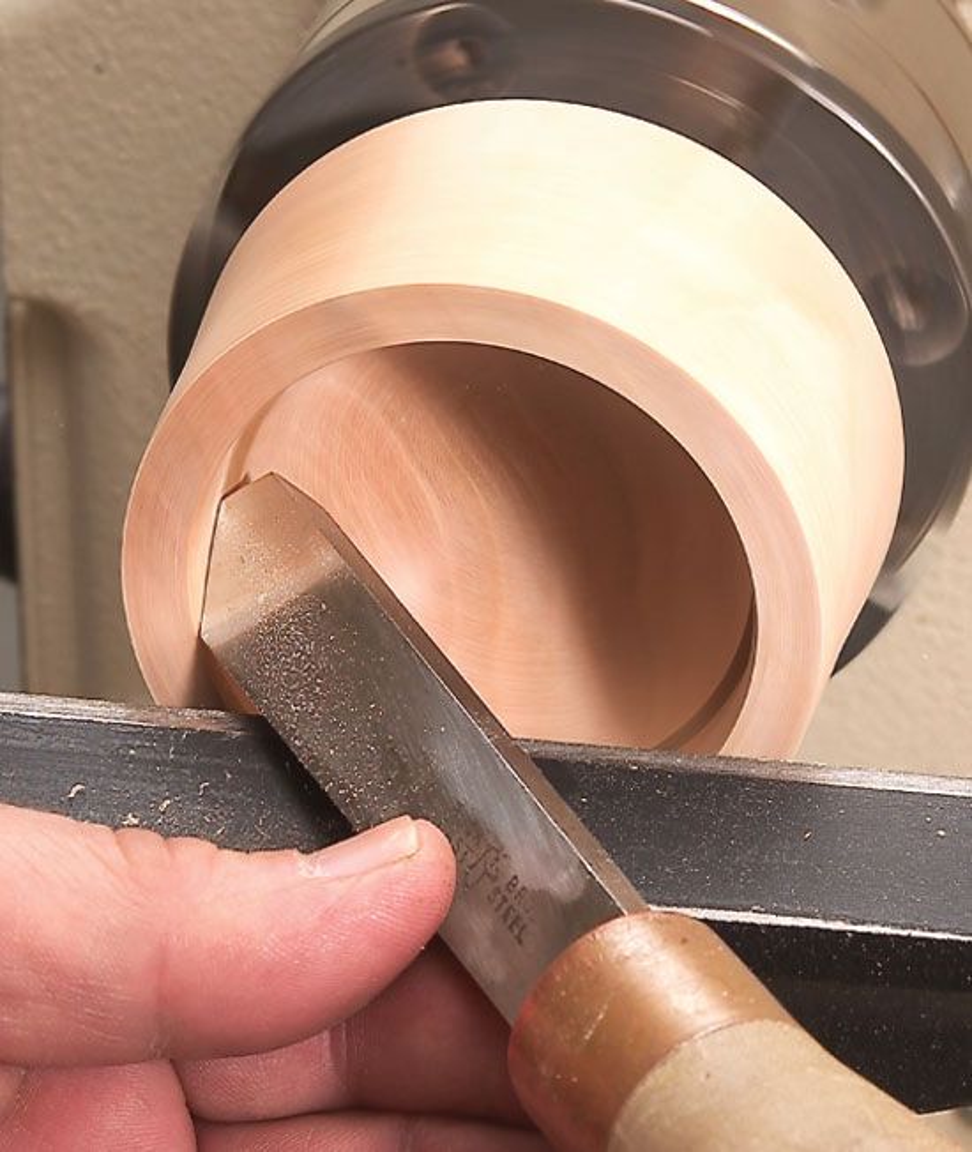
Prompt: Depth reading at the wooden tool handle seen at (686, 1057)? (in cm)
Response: Approximately 20.7 cm.

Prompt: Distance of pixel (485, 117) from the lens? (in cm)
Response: 26.7 cm or so.

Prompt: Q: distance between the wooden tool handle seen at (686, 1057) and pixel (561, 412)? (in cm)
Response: Close to 11.3 cm.

